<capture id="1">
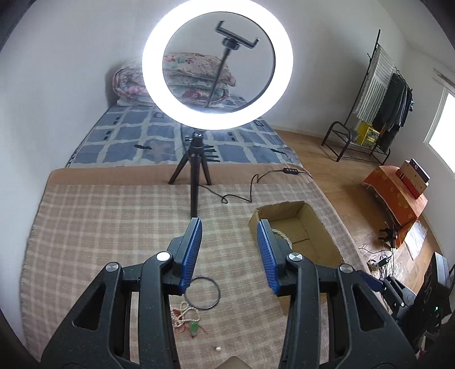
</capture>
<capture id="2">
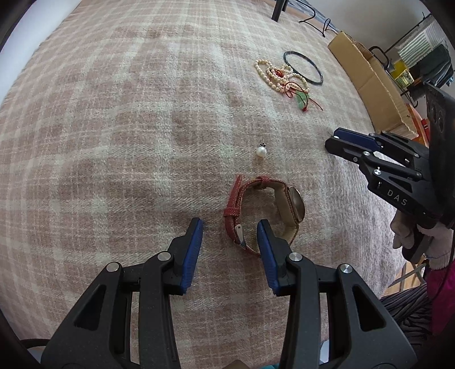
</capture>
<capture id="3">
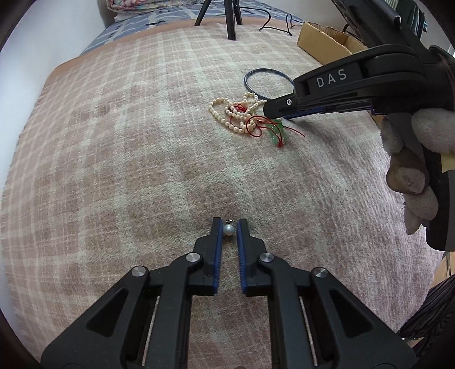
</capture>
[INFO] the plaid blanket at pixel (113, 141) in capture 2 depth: 110mm.
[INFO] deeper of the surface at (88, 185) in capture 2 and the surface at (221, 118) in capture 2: The surface at (221, 118) in capture 2.
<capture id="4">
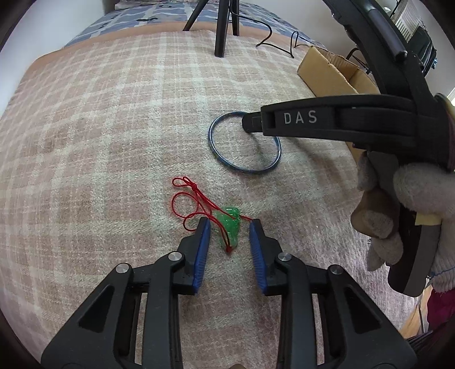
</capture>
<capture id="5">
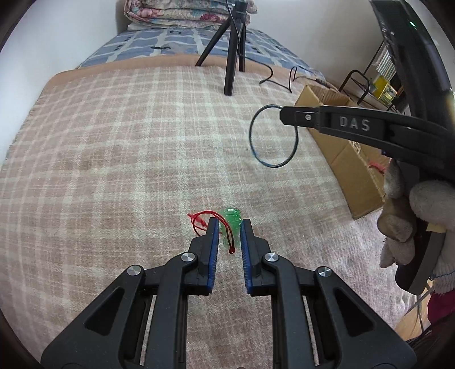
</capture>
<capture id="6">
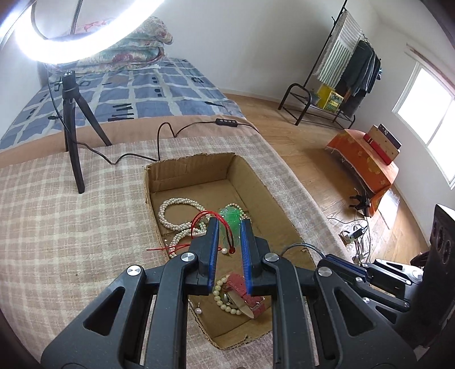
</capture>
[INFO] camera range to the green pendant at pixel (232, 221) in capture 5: 124mm.
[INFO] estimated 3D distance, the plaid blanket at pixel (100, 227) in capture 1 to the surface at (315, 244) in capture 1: 543mm.
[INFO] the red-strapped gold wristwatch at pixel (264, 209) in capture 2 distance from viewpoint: 133mm.
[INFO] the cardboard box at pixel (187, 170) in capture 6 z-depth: 284mm.
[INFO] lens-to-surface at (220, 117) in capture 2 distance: 139mm.
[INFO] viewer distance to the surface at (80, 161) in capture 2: 98mm.
